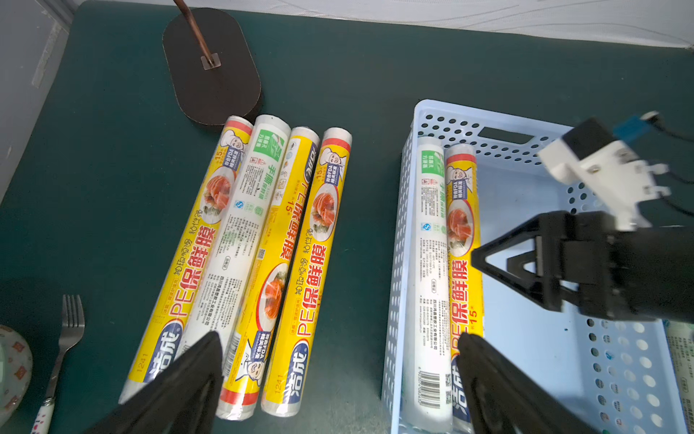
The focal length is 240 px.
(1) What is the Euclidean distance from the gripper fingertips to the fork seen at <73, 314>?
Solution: approximately 35.7 centimeters
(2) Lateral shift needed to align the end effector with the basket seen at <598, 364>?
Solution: right by 28.5 centimeters
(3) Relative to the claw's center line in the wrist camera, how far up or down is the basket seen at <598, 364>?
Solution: down by 17.7 centimeters
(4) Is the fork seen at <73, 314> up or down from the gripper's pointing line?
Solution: down
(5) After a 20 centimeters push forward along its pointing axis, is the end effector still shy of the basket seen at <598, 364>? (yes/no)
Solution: no
